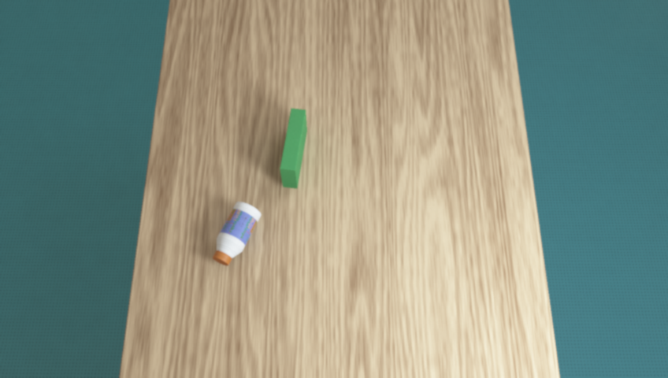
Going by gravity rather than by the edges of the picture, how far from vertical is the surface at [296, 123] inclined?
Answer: 90 degrees.
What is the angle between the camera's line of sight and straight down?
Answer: 25 degrees.
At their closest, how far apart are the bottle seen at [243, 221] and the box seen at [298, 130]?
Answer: 7.2 centimetres.
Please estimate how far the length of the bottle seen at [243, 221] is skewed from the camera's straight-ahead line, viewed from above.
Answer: 23 degrees.
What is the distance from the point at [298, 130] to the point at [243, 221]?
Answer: 18.9 centimetres.
